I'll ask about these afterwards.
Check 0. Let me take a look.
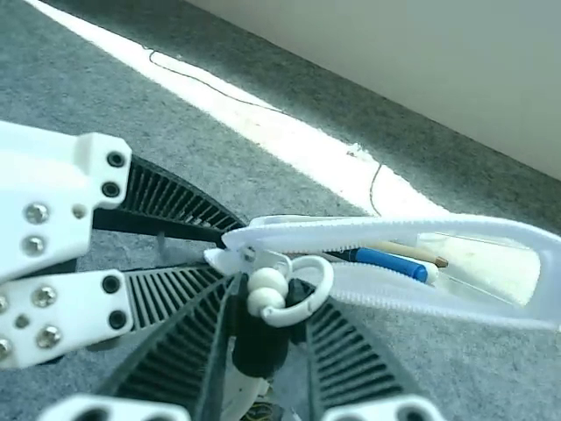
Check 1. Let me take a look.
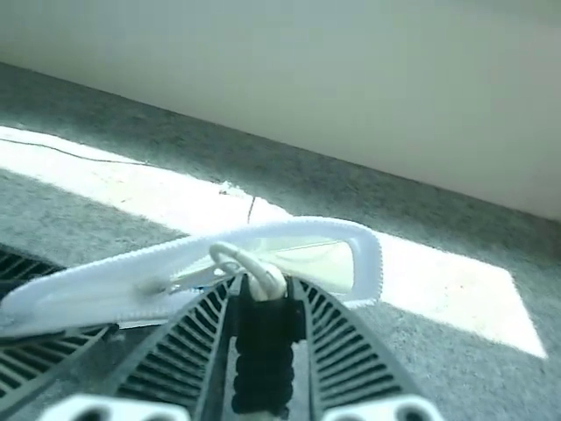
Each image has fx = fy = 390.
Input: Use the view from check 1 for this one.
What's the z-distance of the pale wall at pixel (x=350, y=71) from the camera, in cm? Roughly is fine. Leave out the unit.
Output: 43
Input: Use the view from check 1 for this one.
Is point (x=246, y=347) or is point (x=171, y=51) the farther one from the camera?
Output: point (x=171, y=51)
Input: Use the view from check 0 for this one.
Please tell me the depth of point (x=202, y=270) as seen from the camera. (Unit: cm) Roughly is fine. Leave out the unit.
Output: 14
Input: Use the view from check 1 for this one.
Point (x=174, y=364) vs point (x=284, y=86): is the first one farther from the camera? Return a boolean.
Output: False
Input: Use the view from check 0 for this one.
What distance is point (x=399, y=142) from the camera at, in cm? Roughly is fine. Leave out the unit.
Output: 45
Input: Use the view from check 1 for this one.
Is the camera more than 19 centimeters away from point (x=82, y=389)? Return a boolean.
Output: True
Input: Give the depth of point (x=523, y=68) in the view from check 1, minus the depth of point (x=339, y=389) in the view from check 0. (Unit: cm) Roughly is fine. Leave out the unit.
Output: 31
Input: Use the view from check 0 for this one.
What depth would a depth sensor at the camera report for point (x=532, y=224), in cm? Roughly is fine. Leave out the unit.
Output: 39
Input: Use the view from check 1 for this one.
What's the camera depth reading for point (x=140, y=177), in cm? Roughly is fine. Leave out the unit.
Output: 40
